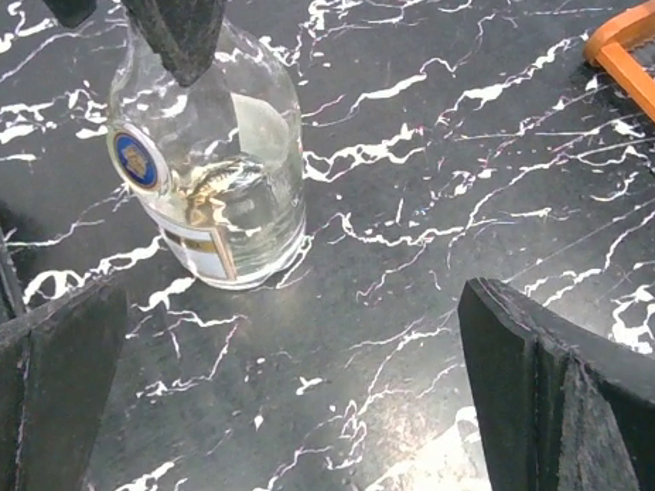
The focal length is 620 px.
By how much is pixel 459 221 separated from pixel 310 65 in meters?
0.16

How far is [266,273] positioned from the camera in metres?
0.37

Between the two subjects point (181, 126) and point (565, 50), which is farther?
point (565, 50)

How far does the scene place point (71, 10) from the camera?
0.715ft

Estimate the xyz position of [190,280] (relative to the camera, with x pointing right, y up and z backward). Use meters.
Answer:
(-0.086, -0.022, -0.388)

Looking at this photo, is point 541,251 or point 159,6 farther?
point 541,251

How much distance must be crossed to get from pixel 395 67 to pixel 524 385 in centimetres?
38.1

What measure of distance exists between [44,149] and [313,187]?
0.630 ft

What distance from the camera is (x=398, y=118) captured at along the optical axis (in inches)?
17.13

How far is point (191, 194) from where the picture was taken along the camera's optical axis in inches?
10.56

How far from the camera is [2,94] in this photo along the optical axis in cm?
44.6

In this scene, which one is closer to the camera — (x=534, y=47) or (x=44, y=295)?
(x=44, y=295)

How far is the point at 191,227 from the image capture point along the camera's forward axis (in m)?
0.29

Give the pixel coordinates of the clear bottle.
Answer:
(221,191)

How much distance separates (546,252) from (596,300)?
0.04 m

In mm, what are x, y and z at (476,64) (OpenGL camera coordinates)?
(111, 136, -454)

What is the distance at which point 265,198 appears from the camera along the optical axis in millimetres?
291

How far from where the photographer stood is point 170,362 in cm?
36.8
